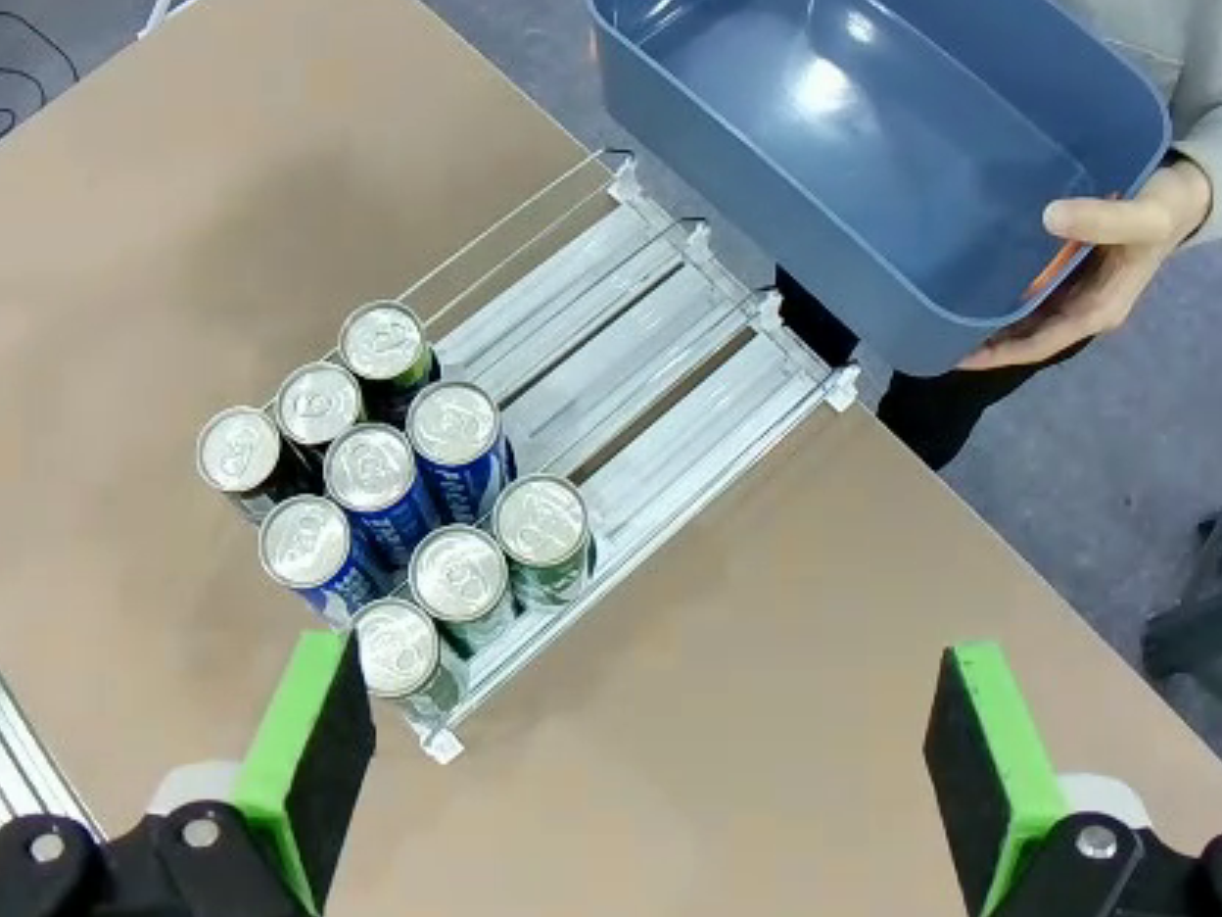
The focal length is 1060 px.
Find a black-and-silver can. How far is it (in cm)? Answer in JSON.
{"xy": [462, 577], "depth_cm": 54.4}
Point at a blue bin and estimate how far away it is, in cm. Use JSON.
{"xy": [873, 92], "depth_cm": 60.3}
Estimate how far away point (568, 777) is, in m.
0.63
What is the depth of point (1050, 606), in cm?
68.7
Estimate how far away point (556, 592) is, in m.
0.60
